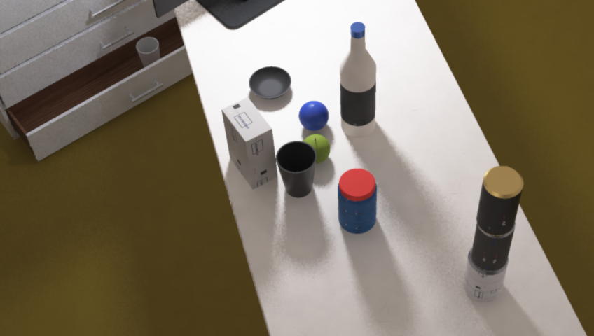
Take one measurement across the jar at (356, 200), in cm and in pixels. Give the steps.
Actual span ≈ 7.5 cm
Endpoints: (337, 200), (376, 200)
Span in pixels = 376 − 337 = 39 px
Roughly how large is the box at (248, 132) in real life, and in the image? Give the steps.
Actual span ≈ 19.0 cm
Endpoints: (243, 99), (258, 186)
Span in pixels = √((258 − 243)² + (186 − 99)²) = 88 px
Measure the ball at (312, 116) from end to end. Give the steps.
Actual span ≈ 6.5 cm
Endpoints: (302, 126), (324, 105)
Span in pixels = √((324 − 302)² + (126 − 105)²) = 30 px
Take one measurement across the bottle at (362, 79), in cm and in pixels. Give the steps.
Actual span ≈ 7.3 cm
Endpoints: (340, 79), (375, 79)
Span in pixels = 375 − 340 = 35 px
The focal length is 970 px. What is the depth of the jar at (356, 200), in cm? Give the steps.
Distance = focal length × actual span ÷ span in pixels = 970 × 7.5 ÷ 39 = 186.5 cm
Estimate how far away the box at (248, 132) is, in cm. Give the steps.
Distance = focal length × actual span ÷ span in pixels = 970 × 19.0 ÷ 88 = 209.4 cm
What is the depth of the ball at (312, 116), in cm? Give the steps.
Distance = focal length × actual span ÷ span in pixels = 970 × 6.5 ÷ 30 = 210.2 cm
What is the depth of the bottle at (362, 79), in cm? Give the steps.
Distance = focal length × actual span ÷ span in pixels = 970 × 7.3 ÷ 35 = 202.3 cm
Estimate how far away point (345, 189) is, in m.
1.883
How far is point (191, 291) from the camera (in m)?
2.676
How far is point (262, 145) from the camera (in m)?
1.962
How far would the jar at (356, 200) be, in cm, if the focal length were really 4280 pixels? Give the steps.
Distance = focal length × actual span ÷ span in pixels = 4280 × 7.5 ÷ 39 = 823.1 cm
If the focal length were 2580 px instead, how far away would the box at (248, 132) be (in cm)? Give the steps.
Distance = focal length × actual span ÷ span in pixels = 2580 × 19.0 ÷ 88 = 557.0 cm
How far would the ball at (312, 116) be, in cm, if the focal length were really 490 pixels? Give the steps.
Distance = focal length × actual span ÷ span in pixels = 490 × 6.5 ÷ 30 = 106.2 cm
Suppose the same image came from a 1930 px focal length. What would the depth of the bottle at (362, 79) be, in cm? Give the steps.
Distance = focal length × actual span ÷ span in pixels = 1930 × 7.3 ÷ 35 = 402.5 cm
